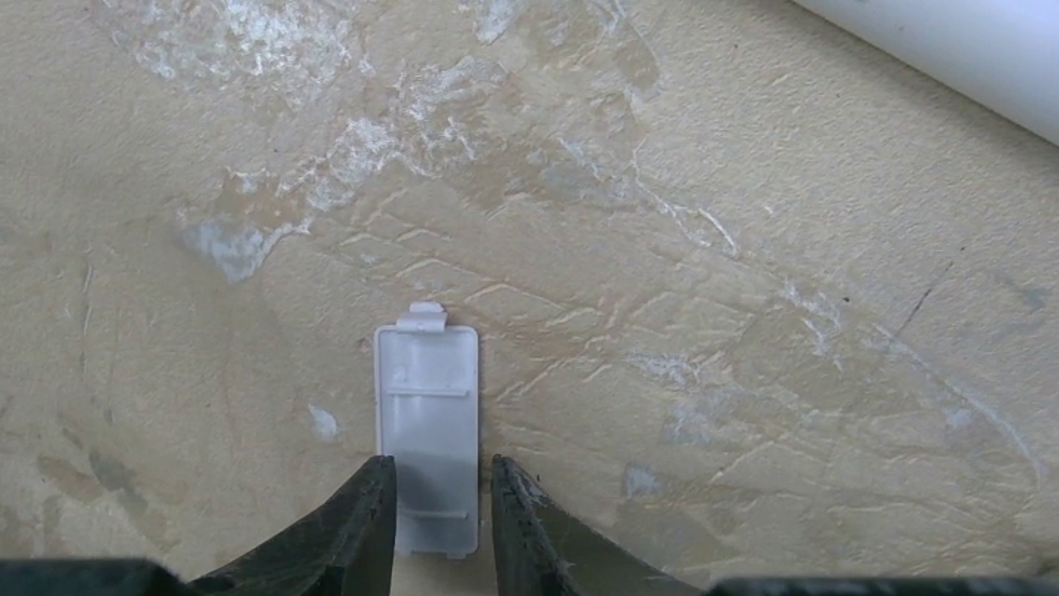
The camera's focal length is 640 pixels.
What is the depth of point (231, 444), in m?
0.161
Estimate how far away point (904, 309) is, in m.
0.133
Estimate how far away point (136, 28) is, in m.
0.143
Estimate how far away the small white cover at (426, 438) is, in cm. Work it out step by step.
True size ≈ 6.1 cm
Edge pixels: (426, 302), (426, 550)
Size in the image = 550 − 302 = 248 px
Depth = focal length × true size ÷ size in the image = 640 × 6.1 ÷ 248 = 15.7 cm
